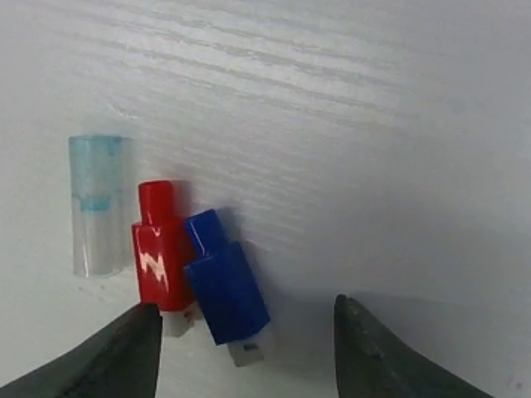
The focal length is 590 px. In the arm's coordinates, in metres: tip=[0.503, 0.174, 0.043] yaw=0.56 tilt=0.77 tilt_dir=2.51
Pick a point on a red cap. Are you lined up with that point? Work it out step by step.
Red cap: at (163, 260)
Going straight down, the gripper lands at: (246, 312)
Gap right in the picture ≈ -0.023 m
Gap up in the picture ≈ 0.013 m
Picture right, in the arm's axes = (cos(yaw), sin(yaw)) = (cos(0.56), sin(0.56)) = (0.847, 0.531)
Picture up, in the arm's axes = (-sin(yaw), cos(yaw)) = (-0.531, 0.847)
Move = gap right * picture right + gap up * picture up = -0.023 * (0.847, 0.531) + 0.013 * (-0.531, 0.847) = (-0.026, -0.001) m
New position = tip + move = (0.503, 0.174) + (-0.026, -0.001) = (0.477, 0.173) m
Distance to move = sqrt((-0.026)^2 + (-0.001)^2) = 0.026 m
Lined up (within 0.02 m)? 0.026 >= 0.02, so no
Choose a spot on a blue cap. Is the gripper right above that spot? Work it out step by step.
Blue cap: at (224, 291)
Going straight down, the gripper lands at: (246, 312)
Gap right in the picture ≈ -0.005 m
Gap up in the picture ≈ 0.005 m
Picture right, in the arm's axes = (cos(yaw), sin(yaw)) = (cos(0.56), sin(0.56)) = (0.847, 0.531)
Picture up, in the arm's axes = (-sin(yaw), cos(yaw)) = (-0.531, 0.847)
Move = gap right * picture right + gap up * picture up = -0.005 * (0.847, 0.531) + 0.005 * (-0.531, 0.847) = (-0.007, 0.002) m
New position = tip + move = (0.503, 0.174) + (-0.007, 0.002) = (0.496, 0.176) m
Distance to move = sqrt((-0.007)^2 + 0.002^2) = 0.007 m
Lined up (within 0.02 m)? 0.007 < 0.02, so yes
